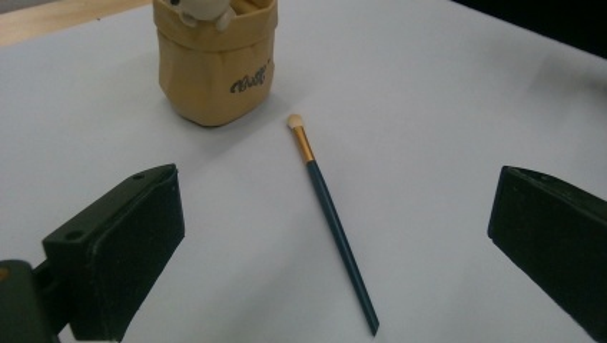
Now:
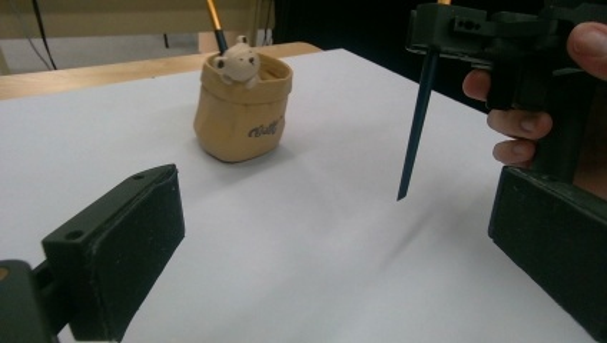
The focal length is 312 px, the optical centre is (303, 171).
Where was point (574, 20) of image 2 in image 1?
out of view
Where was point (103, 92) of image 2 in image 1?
[36, 47]
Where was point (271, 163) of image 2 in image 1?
[263, 120]
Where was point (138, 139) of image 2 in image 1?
[93, 109]
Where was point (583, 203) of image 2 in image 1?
on the gripper
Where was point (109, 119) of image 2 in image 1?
[51, 85]
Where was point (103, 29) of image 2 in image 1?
out of view
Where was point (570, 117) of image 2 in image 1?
out of view
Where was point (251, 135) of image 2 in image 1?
[234, 90]
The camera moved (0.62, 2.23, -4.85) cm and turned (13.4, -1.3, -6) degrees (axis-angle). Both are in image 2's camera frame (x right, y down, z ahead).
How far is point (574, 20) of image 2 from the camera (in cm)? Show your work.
In image 1: out of view, so can't triangulate
Depth by eye ≈ 16.5 cm
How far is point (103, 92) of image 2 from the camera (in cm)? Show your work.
In image 1: (36, 47)
Lens distortion: small
Without the rotation = (36, 47) rotated by (-13.4, 1.3, 6) degrees = (75, 103)
Shift in x = 75 − 103 = -28 px
Pixels from centre = 75 − 303 = -228 px
Depth = (focal length × move right − pixels from centre × move ahead) / shift = (312 × 0.62 − (-228) × (-4.85)) / (-28) = (193.44 − 1105.8) / (-28) = -912.36 / (-28) = 32.6 cm
